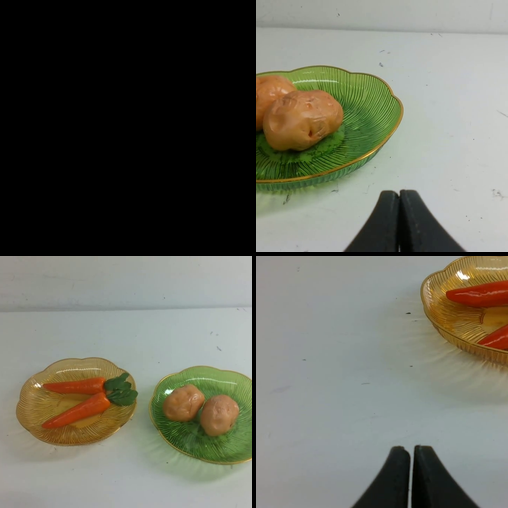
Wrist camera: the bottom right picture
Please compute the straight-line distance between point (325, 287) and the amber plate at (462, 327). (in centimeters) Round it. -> 23 cm
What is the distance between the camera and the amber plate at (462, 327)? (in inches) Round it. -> 16 in
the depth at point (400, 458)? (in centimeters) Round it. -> 10 cm
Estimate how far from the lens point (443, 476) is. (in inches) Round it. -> 4 in
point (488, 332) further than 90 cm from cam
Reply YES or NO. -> NO
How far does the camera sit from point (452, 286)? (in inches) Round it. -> 17 in
